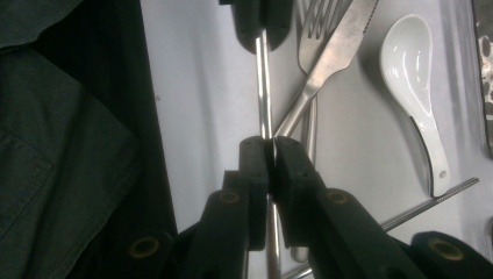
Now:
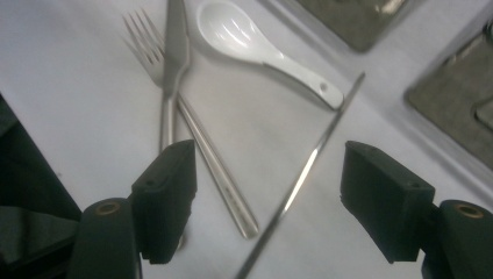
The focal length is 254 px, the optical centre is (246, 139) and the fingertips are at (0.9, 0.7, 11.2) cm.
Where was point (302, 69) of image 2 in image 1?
[439, 149]
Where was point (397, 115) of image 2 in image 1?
[472, 231]
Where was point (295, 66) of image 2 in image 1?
[436, 144]
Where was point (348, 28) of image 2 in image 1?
out of view
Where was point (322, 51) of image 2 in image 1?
[460, 132]
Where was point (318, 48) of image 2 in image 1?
[459, 126]
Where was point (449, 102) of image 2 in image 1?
out of view
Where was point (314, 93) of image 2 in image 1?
[430, 173]
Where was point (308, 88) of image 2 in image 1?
[429, 167]
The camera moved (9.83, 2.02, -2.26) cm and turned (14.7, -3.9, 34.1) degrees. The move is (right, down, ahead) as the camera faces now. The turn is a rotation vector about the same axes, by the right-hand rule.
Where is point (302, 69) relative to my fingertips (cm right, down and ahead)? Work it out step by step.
In image 1: (439, 149)
Lens distortion: small
Corrected for the turn = (439, 149) rotated by (-14.7, 3.9, -34.1) degrees = (453, 92)
Shift in x = 453 - 302 = 151 px
Pixels from centre = 453 - 246 = 207 px
Depth = (focal length * move right - pixels from centre * move ahead) / shift = (254 * 9.83 - 207 * (-2.26)) / 151 = (2496.82 - (-467.82)) / 151 = 2964.64 / 151 = 19.6 cm
Right of the camera = (x - centre x) * depth / focal length = (302 - 246) * 19.6 / 254 = 4.3 cm
Down from the camera = (y - centre y) * depth / focal length = (69 - 139) * 19.6 / 254 = -5.4 cm
Offset = (right, down, depth) - fingertips = (4.3, -5.4, 19.6) - (0.9, 0.7, 11.2) = (3.4, -6.1, 8.4) cm
Between the fingers? no
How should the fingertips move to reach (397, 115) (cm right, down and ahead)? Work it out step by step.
In image 1: (472, 231)
Lens distortion: small
Corrected for the turn = (472, 231) rotated by (-14.7, 3.9, -34.1) degrees = (554, 141)
Shift in x = 554 - 397 = 157 px
Pixels from centre = 554 - 246 = 308 px
Depth = (focal length * move right - pixels from centre * move ahead) / shift = (254 * 9.83 - 308 * (-2.26)) / 157 = (2496.82 - (-696.08)) / 157 = 3192.9 / 157 = 20.3 cm
Right of the camera = (x - centre x) * depth / focal length = (397 - 246) * 20.3 / 254 = 12.1 cm
Down from the camera = (y - centre y) * depth / focal length = (115 - 139) * 20.3 / 254 = -1.9 cm
Offset = (right, down, depth) - fingertips = (12.1, -1.9, 20.3) - (0.9, 0.7, 11.2) = (11.2, -2.6, 9.1) cm
Between the fingers? no
